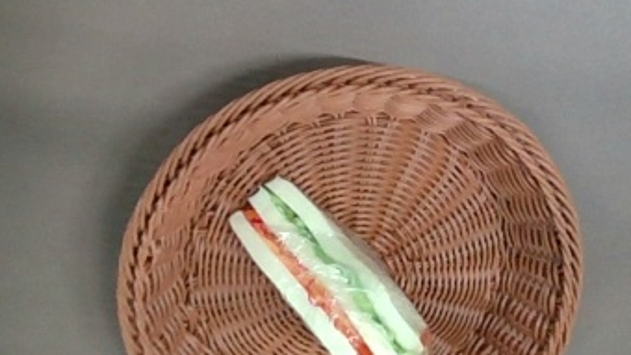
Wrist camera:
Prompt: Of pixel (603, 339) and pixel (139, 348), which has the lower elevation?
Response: pixel (603, 339)

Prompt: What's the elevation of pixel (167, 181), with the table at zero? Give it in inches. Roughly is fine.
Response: around 2 in

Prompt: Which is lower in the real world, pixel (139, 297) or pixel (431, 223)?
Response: pixel (431, 223)

